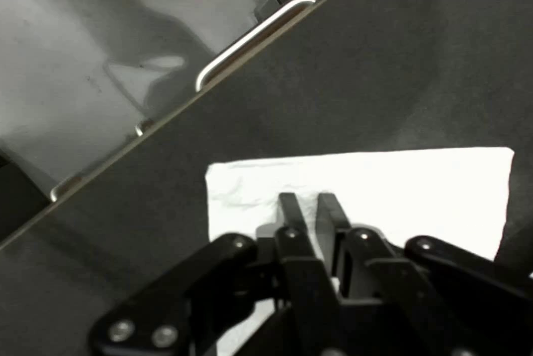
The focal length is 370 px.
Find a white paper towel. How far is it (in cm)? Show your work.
Position in the image: (422, 192)
Edge pixels: (208, 203), (507, 203)
Apparent span = 507 − 208 = 299 px
Actual span ≈ 14.6 cm
Depth = focal length × actual span ÷ apparent span = 370 × 14.6 ÷ 299 = 18.1 cm
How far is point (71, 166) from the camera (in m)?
0.990
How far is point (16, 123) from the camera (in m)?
0.940
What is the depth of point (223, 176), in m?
0.164
